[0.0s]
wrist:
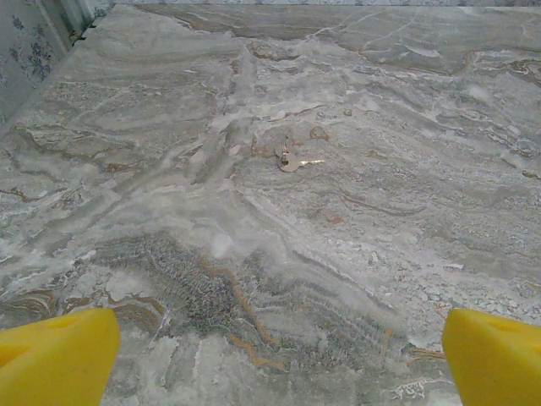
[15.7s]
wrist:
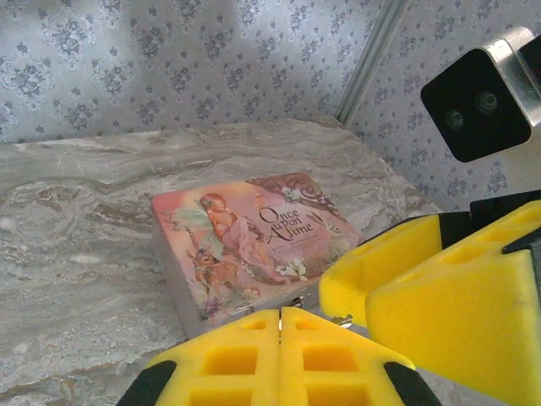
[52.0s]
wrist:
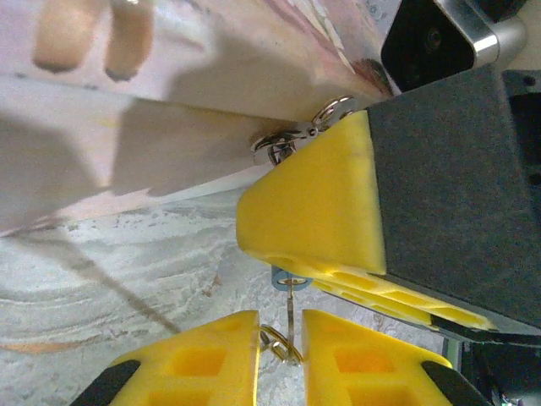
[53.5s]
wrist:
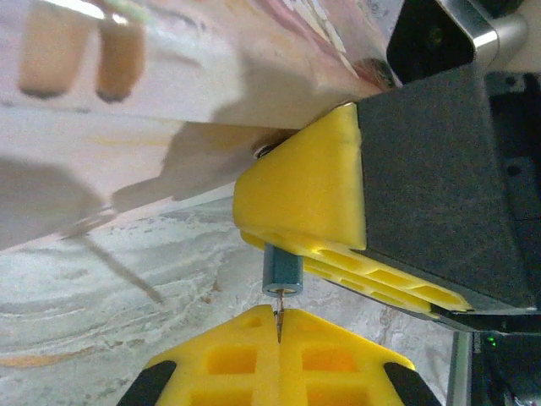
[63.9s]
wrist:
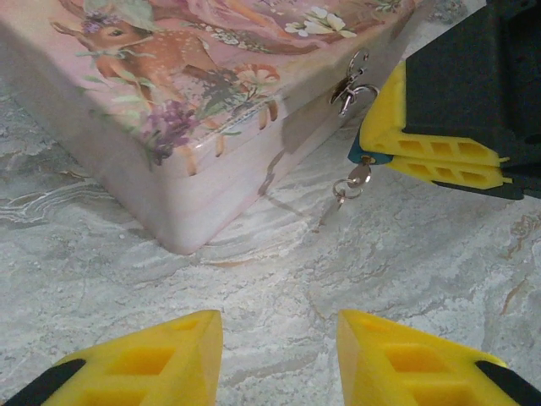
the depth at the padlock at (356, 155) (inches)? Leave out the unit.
6.6
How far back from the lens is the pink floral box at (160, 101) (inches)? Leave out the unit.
4.7
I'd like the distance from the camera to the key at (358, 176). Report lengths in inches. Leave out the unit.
6.7
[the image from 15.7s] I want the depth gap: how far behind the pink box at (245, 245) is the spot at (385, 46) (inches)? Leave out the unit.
16.7
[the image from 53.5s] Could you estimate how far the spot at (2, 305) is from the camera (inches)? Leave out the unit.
3.2
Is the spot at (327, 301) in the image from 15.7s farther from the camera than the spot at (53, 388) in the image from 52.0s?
yep
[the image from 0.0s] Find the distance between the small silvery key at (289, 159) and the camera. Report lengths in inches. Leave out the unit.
8.8
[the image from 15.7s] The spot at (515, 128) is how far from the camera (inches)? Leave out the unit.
4.9
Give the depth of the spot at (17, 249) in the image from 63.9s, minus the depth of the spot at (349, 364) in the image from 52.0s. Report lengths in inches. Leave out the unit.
3.7
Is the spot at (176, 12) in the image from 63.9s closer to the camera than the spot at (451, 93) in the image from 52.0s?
nope
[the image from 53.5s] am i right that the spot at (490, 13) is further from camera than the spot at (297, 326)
yep
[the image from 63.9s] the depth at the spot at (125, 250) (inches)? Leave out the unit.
6.9
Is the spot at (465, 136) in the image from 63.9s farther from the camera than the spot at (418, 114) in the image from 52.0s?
yep
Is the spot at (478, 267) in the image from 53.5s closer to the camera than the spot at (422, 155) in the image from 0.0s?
yep
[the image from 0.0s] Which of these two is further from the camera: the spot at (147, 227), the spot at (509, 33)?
spot at (509, 33)
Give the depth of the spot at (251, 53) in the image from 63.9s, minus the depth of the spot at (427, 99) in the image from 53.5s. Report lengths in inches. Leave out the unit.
2.8
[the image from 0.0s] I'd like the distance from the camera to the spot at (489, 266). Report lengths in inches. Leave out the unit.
6.8
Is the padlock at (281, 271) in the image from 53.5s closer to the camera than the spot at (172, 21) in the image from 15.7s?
yep
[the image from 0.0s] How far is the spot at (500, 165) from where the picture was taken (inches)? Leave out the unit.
8.5
